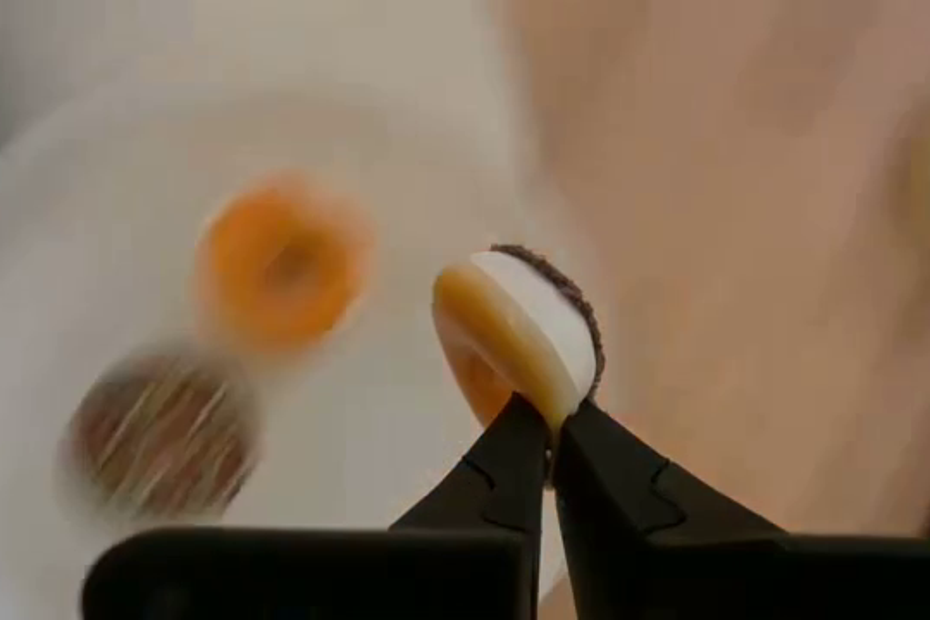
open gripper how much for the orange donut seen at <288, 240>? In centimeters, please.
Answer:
4.7 centimeters
